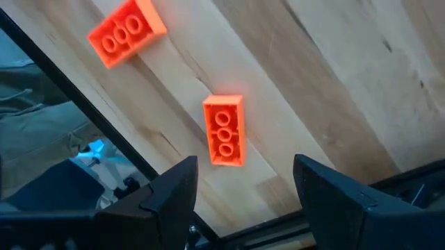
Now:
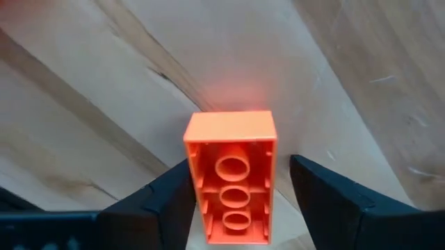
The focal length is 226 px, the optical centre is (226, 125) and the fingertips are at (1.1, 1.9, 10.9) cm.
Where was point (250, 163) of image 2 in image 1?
[229, 116]
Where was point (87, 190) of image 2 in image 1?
[157, 137]
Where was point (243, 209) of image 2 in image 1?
[228, 143]
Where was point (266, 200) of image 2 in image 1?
[239, 139]
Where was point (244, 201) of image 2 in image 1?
[228, 137]
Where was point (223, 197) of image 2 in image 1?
[219, 135]
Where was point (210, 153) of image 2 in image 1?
[212, 110]
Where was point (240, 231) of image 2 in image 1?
[229, 159]
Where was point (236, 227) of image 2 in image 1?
[225, 154]
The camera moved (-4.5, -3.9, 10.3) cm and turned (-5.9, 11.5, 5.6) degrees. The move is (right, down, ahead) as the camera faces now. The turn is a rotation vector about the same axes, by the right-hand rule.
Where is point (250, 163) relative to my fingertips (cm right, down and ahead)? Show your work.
Match in image 1: (229, 116)
Lens distortion: small
Corrected for the turn = (229, 116) rotated by (5.9, -11.5, -5.6) degrees = (181, 94)
Shift in x = 181 - 250 = -69 px
Pixels from centre = 181 - 226 = -45 px
Depth = (focal length · move right - pixels from centre · move ahead) / shift = (226 · (-4.5) - (-45) · 10.3) / (-69) = (-1017 - (-463.5)) / (-69) = -553.5 / (-69) = 8.0 cm
Right of the camera = (x - centre x) · depth / focal length = (250 - 226) · 8.0 / 226 = 0.8 cm
Down from the camera = (y - centre y) · depth / focal length = (163 - 125) · 8.0 / 226 = 1.3 cm
From the fingertips = (right, down, depth) - fingertips = (0.8, 1.3, 8.0) - (1.1, 1.9, 10.9) = (-0.3, -0.6, -2.9) cm
Between the fingers? maybe
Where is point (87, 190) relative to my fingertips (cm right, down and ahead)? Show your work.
Match in image 1: (157, 137)
Lens distortion: small
Corrected for the turn = (157, 137) rotated by (5.9, -11.5, -5.6) degrees = (104, 123)
Shift in y = 123 - 190 = -67 px
Pixels from centre = 123 - 125 = -2 px
Depth = (focal length · move down - pixels from centre · move ahead) / shift = (226 · (-3.9) - (-2) · 10.3) / (-67) = (-881.4 - (-20.6)) / (-67) = -860.8 / (-67) = 12.8 cm
Right of the camera = (x - centre x) · depth / focal length = (87 - 226) · 12.8 / 226 = -7.9 cm
Down from the camera = (y - centre y) · depth / focal length = (190 - 125) · 12.8 / 226 = 3.7 cm
From the fingertips = (right, down, depth) - fingertips = (-7.9, 3.7, 12.8) - (1.1, 1.9, 10.9) = (-9.0, 1.8, 1.9) cm
Between the fingers? no
